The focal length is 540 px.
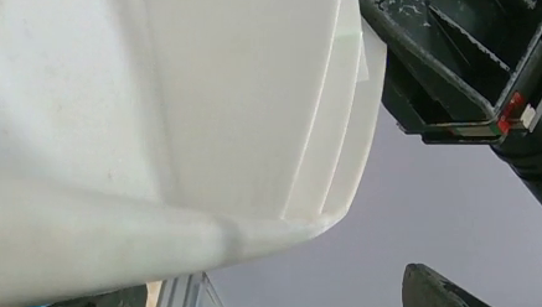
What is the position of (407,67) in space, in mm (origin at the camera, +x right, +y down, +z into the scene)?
(60, -38, 242)

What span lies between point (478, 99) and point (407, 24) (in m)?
0.04

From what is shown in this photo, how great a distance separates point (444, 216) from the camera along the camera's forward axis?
63.8 centimetres

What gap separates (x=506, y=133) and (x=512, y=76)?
2.5cm

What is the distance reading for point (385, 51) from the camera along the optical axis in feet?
0.79

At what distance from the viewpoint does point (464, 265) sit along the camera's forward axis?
2.215 feet

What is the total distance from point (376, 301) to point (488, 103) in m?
0.53

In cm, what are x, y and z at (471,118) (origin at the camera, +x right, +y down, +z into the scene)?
(8.9, -1.5, 24.1)

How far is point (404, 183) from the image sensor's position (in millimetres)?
618

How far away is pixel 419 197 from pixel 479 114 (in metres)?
0.41

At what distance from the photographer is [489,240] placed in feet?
2.15

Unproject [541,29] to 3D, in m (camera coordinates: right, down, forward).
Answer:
(0.123, -0.056, 0.249)

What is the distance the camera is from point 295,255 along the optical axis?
67.3 cm

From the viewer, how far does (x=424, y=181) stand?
2.020 ft

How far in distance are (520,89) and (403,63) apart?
0.05 metres

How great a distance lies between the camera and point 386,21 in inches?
8.92

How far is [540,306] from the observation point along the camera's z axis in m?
0.71
